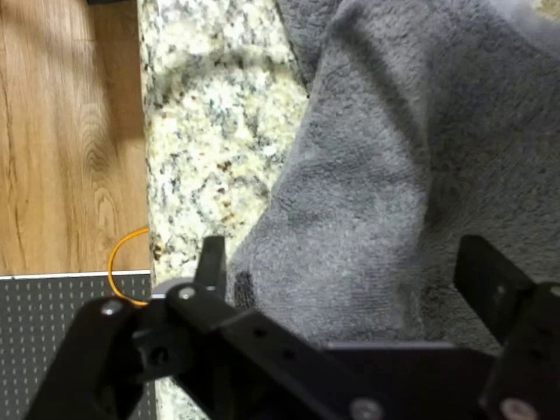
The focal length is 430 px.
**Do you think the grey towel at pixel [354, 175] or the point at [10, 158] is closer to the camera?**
The grey towel at pixel [354, 175].

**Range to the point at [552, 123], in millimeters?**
217 millimeters.

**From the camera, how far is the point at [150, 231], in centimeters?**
24.3 centimeters.

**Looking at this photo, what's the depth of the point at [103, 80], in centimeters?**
103.5 centimeters.

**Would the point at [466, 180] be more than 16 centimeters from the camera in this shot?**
Yes.

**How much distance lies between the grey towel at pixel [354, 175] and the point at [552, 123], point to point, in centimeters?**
10.1 centimeters.

